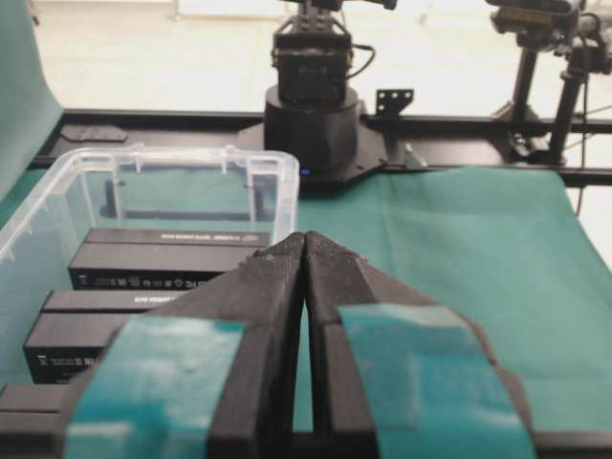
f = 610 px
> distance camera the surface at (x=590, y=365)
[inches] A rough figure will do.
~3 inches
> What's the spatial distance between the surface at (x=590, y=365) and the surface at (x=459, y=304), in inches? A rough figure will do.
~2 inches
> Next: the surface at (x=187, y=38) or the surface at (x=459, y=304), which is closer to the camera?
the surface at (x=459, y=304)
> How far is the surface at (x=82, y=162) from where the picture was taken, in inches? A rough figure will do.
~19 inches
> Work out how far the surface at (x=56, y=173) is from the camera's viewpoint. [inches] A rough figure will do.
~18 inches
